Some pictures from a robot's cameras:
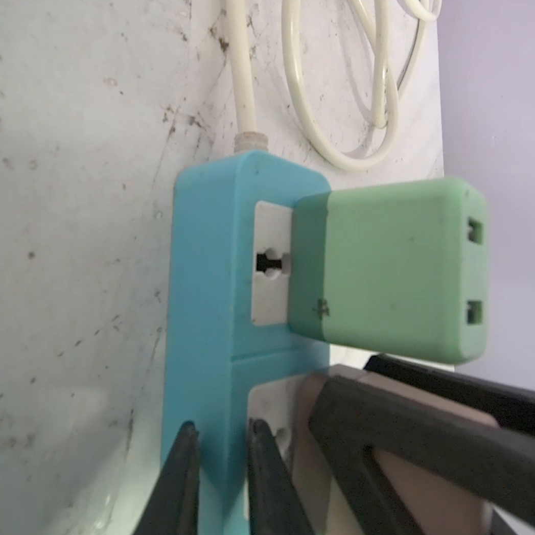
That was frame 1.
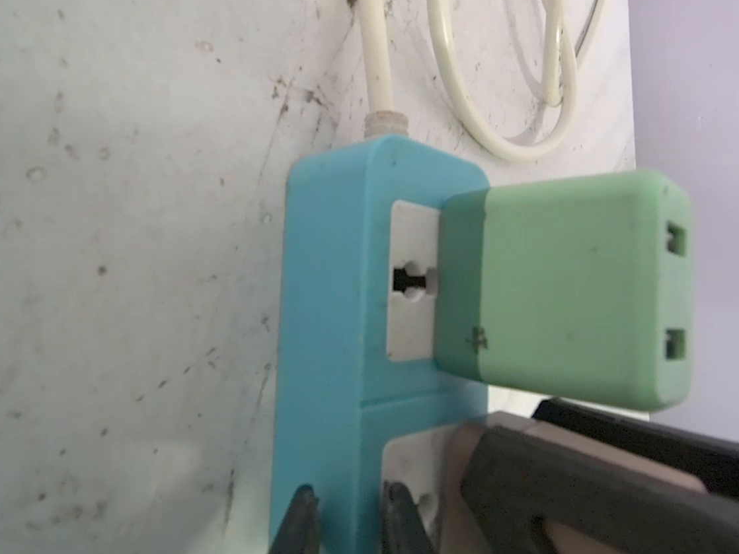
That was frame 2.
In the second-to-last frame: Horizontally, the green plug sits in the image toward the right.
